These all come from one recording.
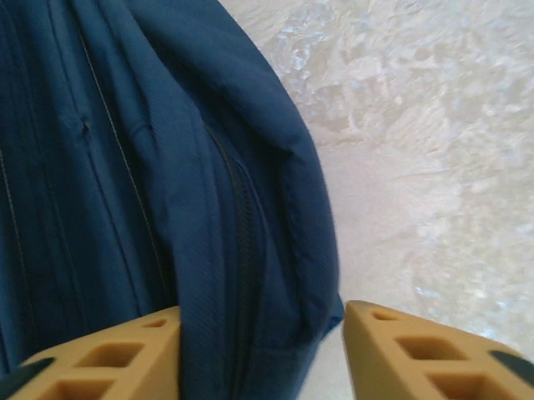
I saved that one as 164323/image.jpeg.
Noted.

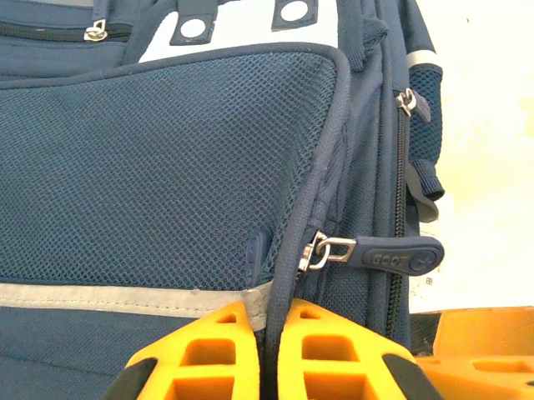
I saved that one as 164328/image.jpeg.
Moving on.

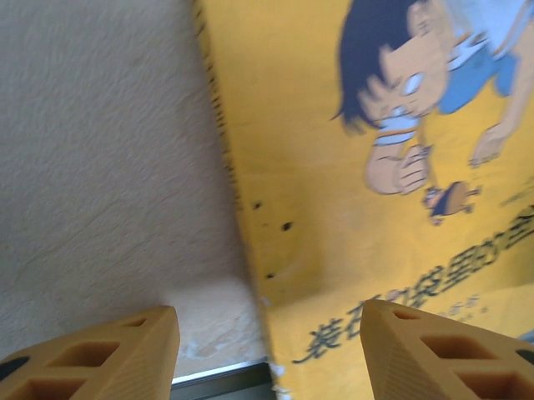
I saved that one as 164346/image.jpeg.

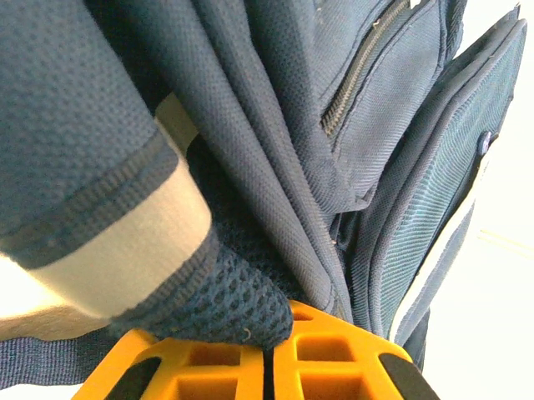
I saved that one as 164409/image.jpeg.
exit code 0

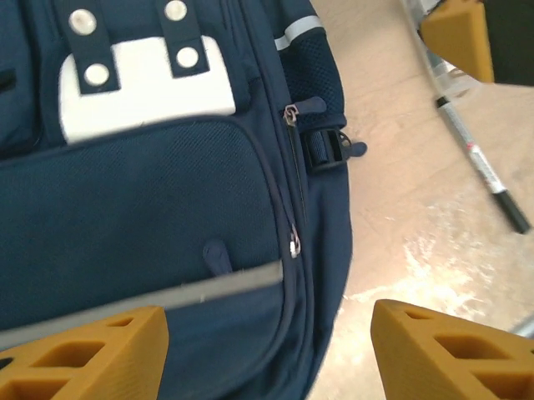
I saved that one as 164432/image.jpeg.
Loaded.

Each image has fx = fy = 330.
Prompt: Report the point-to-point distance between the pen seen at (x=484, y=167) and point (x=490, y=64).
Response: Approx. 199 millimetres

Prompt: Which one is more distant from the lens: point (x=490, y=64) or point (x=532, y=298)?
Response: Point (x=532, y=298)

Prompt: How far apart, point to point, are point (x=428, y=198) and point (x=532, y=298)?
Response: Approx. 128 millimetres

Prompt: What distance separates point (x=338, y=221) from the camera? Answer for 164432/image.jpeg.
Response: Approx. 238 millimetres

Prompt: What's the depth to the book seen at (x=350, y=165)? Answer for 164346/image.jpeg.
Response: Approx. 91 millimetres

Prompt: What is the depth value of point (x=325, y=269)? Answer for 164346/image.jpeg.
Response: Approx. 103 millimetres

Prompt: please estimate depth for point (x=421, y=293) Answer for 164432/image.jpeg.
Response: Approx. 285 millimetres

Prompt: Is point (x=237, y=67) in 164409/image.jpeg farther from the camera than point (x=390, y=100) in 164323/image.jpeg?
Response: No

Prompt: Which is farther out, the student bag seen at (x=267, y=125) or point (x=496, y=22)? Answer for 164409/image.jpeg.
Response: Point (x=496, y=22)

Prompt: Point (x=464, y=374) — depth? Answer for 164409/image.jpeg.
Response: Approx. 696 millimetres

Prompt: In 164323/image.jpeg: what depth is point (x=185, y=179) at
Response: Approx. 86 millimetres

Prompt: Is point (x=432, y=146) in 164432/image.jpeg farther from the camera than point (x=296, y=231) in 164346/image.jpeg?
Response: Yes

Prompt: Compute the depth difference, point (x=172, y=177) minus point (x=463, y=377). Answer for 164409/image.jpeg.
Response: Approx. -641 millimetres

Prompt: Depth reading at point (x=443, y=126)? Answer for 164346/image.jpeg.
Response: Approx. 99 millimetres

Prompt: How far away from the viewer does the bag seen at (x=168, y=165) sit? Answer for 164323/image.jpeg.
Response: Approx. 86 millimetres

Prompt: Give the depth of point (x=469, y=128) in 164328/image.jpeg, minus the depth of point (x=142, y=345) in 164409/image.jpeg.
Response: 237 millimetres

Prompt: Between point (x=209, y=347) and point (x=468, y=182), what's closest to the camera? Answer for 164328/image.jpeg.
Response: Point (x=209, y=347)

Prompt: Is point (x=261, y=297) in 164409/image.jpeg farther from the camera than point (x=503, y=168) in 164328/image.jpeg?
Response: No

